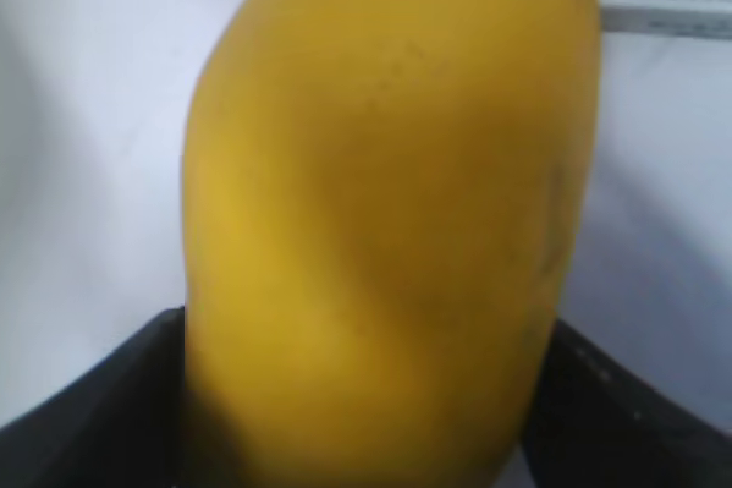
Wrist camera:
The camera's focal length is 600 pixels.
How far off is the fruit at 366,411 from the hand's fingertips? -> Distance is 1.9 in.
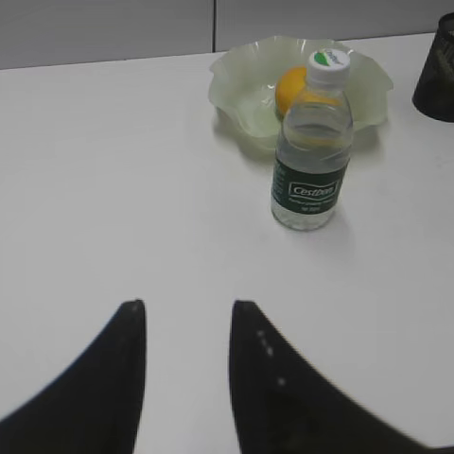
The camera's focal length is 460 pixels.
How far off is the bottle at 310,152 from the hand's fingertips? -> Distance is 11.9 in.
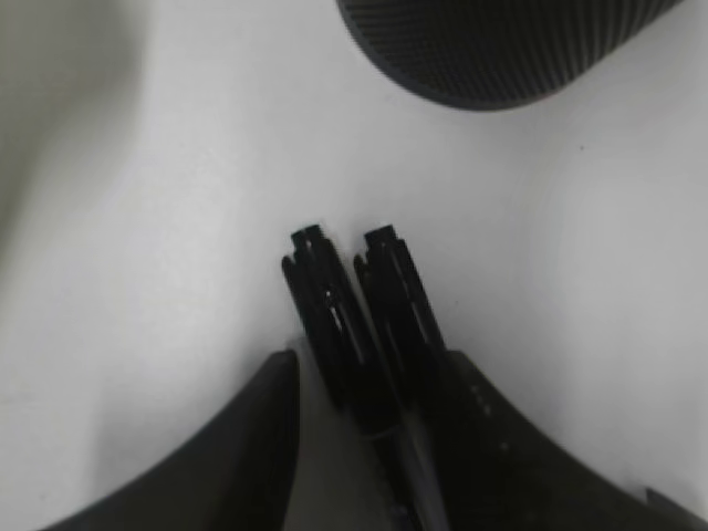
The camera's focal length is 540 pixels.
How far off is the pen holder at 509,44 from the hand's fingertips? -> Distance is 3.1 in.
